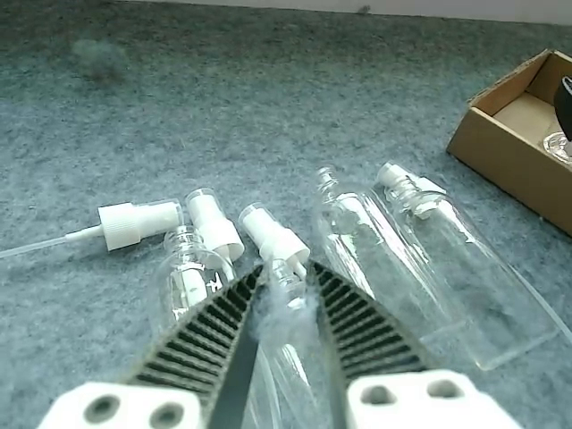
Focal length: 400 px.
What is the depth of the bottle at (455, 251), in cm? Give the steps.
Actual span ≈ 12.8 cm
Endpoints: (396, 165), (524, 351)
Span in pixels = √((524 - 396)² + (351 - 165)²) = 226 px
Depth = focal length · actual span / span in pixels = 400 · 12.8 / 226 = 22.7 cm
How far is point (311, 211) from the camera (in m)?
0.255
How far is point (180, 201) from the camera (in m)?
0.245
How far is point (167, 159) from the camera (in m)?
0.265
